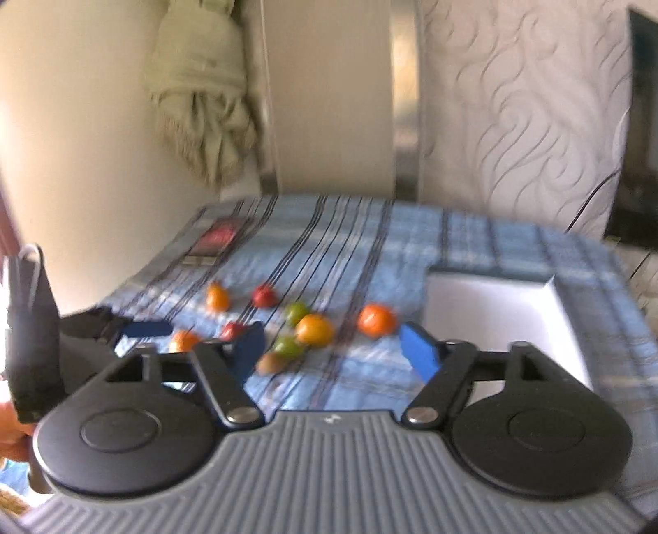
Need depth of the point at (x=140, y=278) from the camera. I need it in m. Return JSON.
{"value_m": 0.440}
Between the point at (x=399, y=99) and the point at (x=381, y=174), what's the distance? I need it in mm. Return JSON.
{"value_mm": 171}
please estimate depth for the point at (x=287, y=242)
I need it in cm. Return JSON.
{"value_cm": 51.1}
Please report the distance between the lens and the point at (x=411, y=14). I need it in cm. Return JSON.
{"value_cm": 43.2}
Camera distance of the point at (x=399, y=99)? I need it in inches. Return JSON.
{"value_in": 21.1}
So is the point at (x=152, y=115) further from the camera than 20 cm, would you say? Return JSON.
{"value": true}
